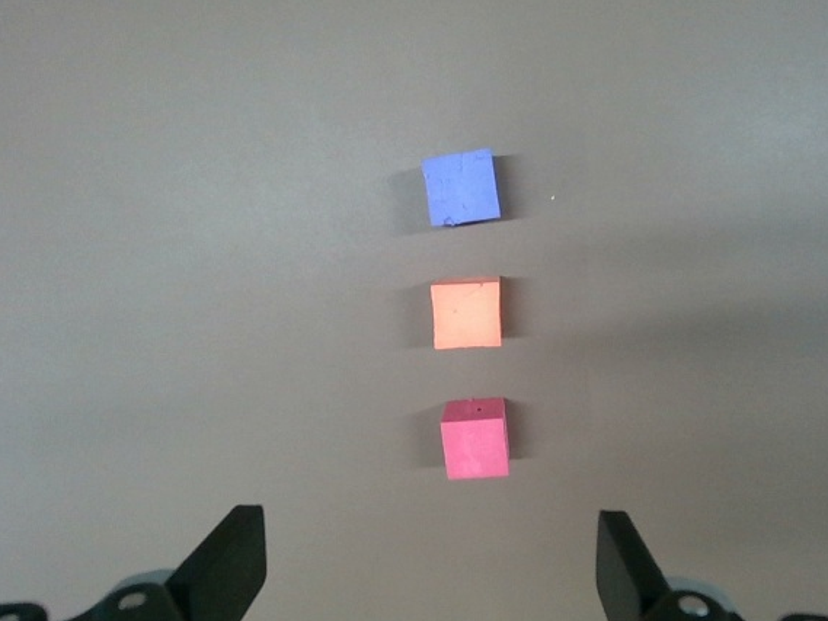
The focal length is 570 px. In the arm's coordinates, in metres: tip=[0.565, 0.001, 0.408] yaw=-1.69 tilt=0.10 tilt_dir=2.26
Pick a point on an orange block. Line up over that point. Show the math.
Orange block: at (467, 313)
Spot straight below the gripper: (483, 333)
Gap right in the image ≈ -0.013 m
Gap up in the image ≈ 0.020 m
Image right, in the arm's axes = (cos(yaw), sin(yaw)) = (cos(-1.69), sin(-1.69)) = (-0.119, -0.993)
Image up, in the arm's axes = (-sin(yaw), cos(yaw)) = (0.993, -0.119)
Move = gap right * image right + gap up * image up = -0.013 * (-0.119, -0.993) + 0.020 * (0.993, -0.119) = (0.021, 0.011) m
Target = tip + move = (0.565, 0.001) + (0.021, 0.011) = (0.586, 0.012) m
Distance to move = sqrt(0.021^2 + 0.011^2) = 0.024 m
Lined up to begin with (within 0.02 m)? 0.024 >= 0.02, so no
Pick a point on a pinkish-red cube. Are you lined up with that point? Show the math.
Pinkish-red cube: at (476, 438)
Spot straight below the gripper: (483, 333)
Gap right in the image ≈ -0.008 m
Gap up in the image ≈ -0.102 m
Image right, in the arm's axes = (cos(yaw), sin(yaw)) = (cos(-1.69), sin(-1.69)) = (-0.119, -0.993)
Image up, in the arm's axes = (-sin(yaw), cos(yaw)) = (0.993, -0.119)
Move = gap right * image right + gap up * image up = -0.008 * (-0.119, -0.993) + (-0.102) * (0.993, -0.119) = (-0.100, 0.020) m
Target = tip + move = (0.565, 0.001) + (-0.100, 0.020) = (0.465, 0.021) m
Distance to move = sqrt((-0.100)^2 + 0.020^2) = 0.102 m
Lined up (within 0.02 m)? 0.102 >= 0.02, so no
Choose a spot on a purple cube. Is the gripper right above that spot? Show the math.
Purple cube: at (463, 188)
Spot straight below the gripper: (483, 333)
Gap right in the image ≈ -0.014 m
Gap up in the image ≈ 0.129 m
Image right, in the arm's axes = (cos(yaw), sin(yaw)) = (cos(-1.69), sin(-1.69)) = (-0.119, -0.993)
Image up, in the arm's axes = (-sin(yaw), cos(yaw)) = (0.993, -0.119)
Move = gap right * image right + gap up * image up = -0.014 * (-0.119, -0.993) + 0.129 * (0.993, -0.119) = (0.130, -0.001) m
Target = tip + move = (0.565, 0.001) + (0.130, -0.001) = (0.695, 0.000) m
Distance to move = sqrt(0.130^2 + (-0.001)^2) = 0.130 m
Lined up (within 0.02 m)? 0.130 >= 0.02, so no
